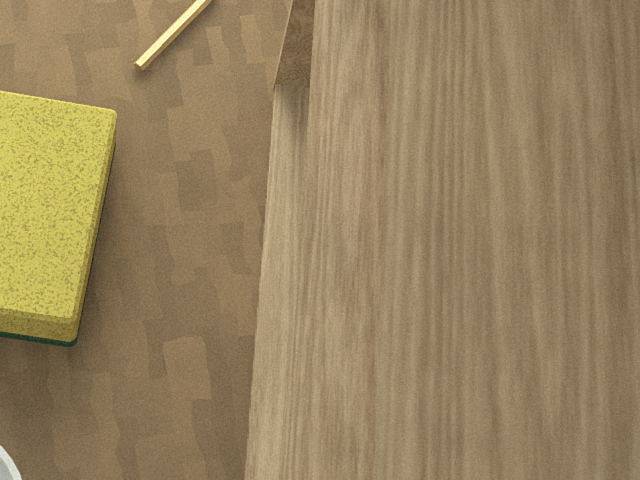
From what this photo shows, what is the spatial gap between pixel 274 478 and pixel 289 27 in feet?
0.713

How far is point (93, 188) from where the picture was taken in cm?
66.6

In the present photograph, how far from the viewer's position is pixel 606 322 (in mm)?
310

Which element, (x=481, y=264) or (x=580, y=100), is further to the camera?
(x=580, y=100)

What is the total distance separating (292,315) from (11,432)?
0.142m

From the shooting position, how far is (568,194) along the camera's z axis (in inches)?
12.72

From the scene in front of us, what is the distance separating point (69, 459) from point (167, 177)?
153mm

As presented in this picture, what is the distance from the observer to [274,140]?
2.365 ft

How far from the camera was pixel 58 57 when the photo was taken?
73.2 centimetres

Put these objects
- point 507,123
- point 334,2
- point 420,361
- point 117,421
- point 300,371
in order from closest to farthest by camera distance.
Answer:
point 420,361
point 507,123
point 300,371
point 334,2
point 117,421

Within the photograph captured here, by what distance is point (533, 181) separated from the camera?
323mm

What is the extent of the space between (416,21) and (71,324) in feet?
1.118

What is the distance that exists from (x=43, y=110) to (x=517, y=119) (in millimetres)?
395

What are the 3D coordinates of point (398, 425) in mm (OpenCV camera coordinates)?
(16, 38, 292)

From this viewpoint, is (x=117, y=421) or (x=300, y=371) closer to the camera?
(x=300, y=371)

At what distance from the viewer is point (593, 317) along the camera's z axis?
0.310 meters

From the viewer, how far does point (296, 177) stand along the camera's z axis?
0.713 m

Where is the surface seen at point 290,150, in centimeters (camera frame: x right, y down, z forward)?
(-1.5, -4.5, 72.0)

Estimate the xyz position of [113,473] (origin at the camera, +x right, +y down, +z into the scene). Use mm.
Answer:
(-93, 105, 639)

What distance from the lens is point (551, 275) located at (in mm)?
313

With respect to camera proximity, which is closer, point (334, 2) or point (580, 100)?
point (580, 100)

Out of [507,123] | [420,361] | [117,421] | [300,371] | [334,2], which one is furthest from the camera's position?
[117,421]

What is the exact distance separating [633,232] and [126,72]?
45.5cm
